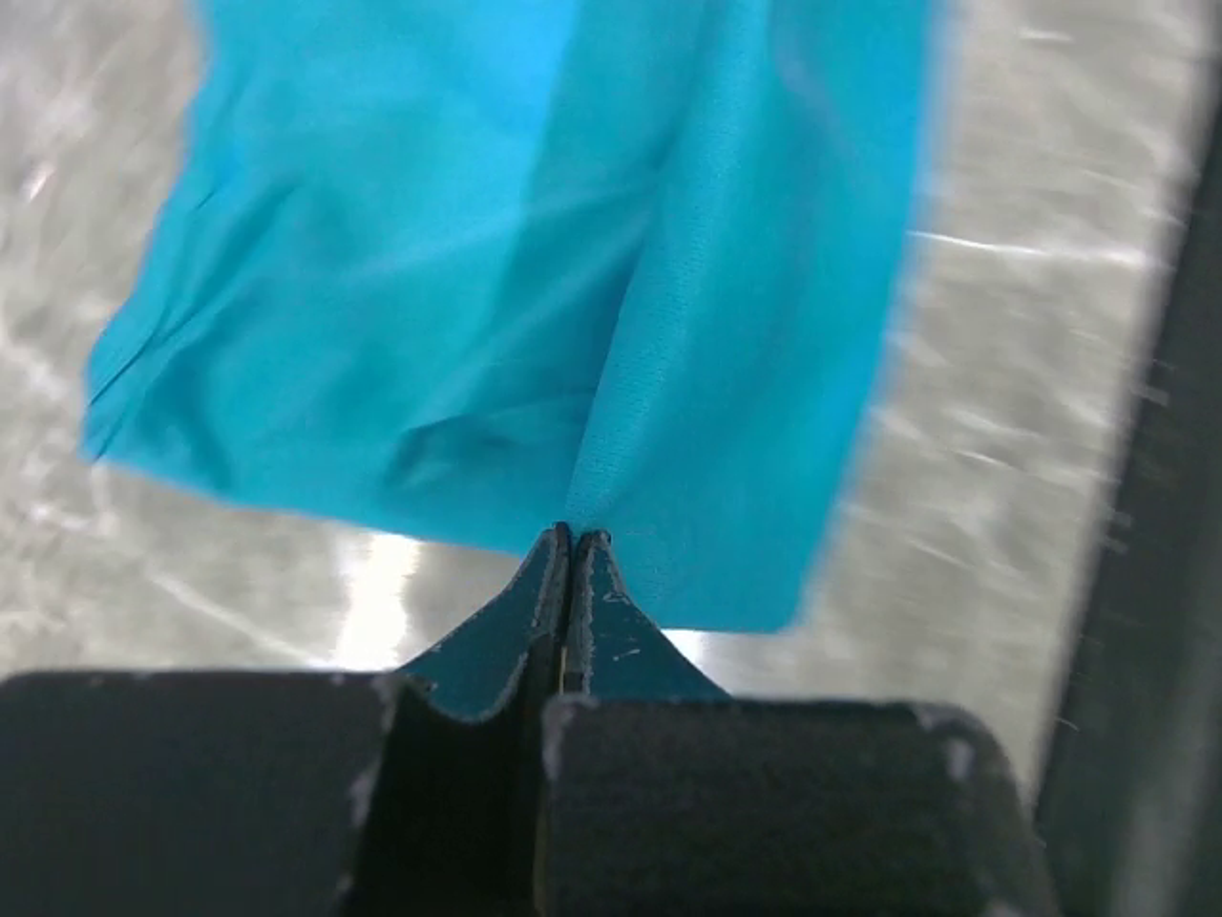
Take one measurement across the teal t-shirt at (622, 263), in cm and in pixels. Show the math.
True size ≈ 26.4 cm
Opposite edges: (186, 137), (885, 339)
Size in pixels = sqrt((885 - 186)^2 + (339 - 137)^2) = 728 px
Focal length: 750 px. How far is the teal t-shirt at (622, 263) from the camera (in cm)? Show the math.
Distance = focal length * true size / size in pixels = 750 * 26.4 / 728 = 27.2 cm
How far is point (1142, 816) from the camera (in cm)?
29.8
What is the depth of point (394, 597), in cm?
26.6
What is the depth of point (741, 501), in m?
0.256
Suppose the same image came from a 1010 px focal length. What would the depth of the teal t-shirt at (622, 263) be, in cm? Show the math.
Distance = focal length * true size / size in pixels = 1010 * 26.4 / 728 = 36.6 cm
